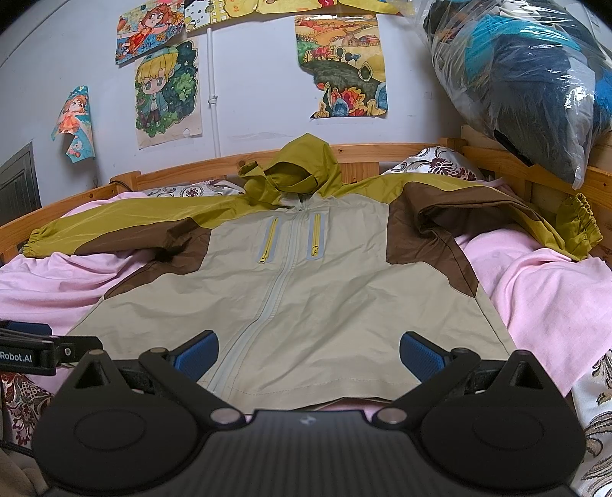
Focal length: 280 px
depth from camera for the surface at (521, 184)
Answer in a sentence.
Answer: The camera's distance to the surface at (521, 184) comes out to 443 mm.
Is the distance from the camera to the surface at (379, 191) smaller than the distance from the camera to the surface at (107, 138)? Yes or no?
Answer: Yes
How far back from the lens is the surface at (514, 158)? Answer in a sentence.
Answer: The estimated depth of the surface at (514, 158) from the camera is 445 mm.
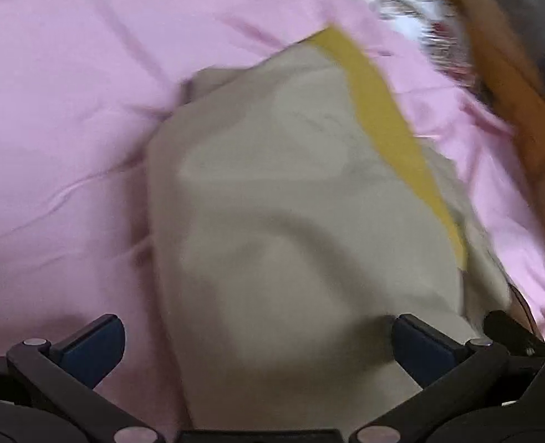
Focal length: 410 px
depth from camera for the surface at (302, 19)
Answer in a sentence.
Answer: The camera's distance to the surface at (302, 19) comes out to 417 mm.
Is the distance from the camera to the surface at (232, 310) smaller than the distance from the camera to the surface at (400, 60)? Yes or no?
Answer: Yes
How far back from the lens is the surface at (22, 299)? Answer in a sentence.
Answer: The estimated depth of the surface at (22, 299) from the camera is 157 mm.
